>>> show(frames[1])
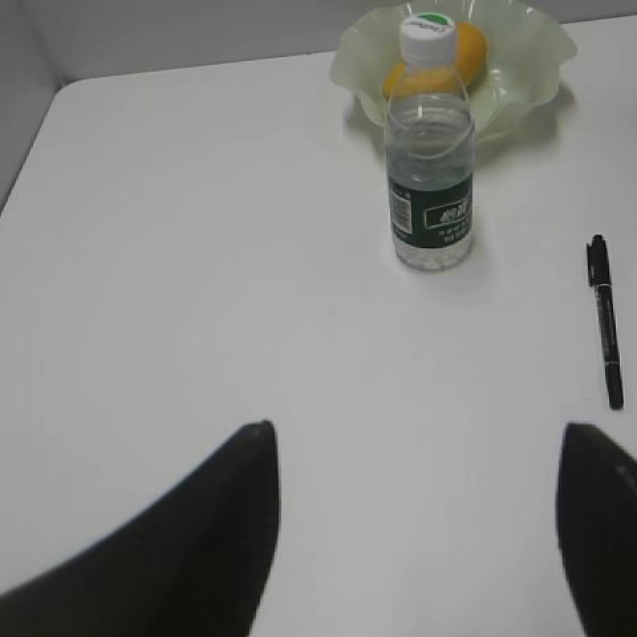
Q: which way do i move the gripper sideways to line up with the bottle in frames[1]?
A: right
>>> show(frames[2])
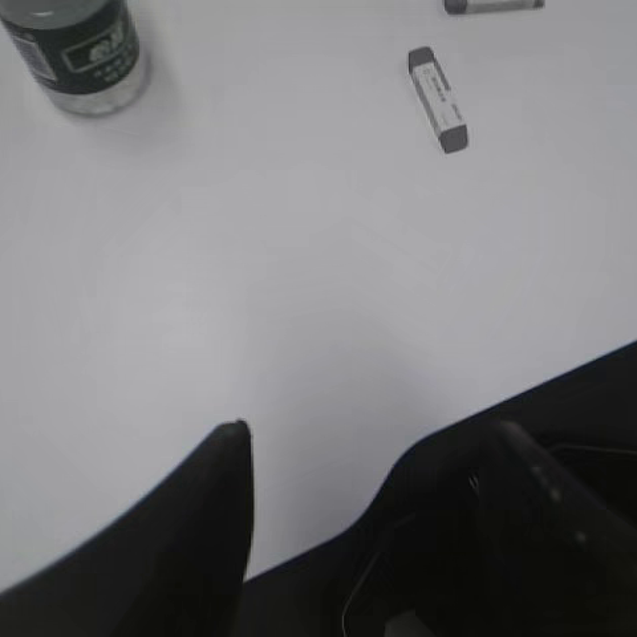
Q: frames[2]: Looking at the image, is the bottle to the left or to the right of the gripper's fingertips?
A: left
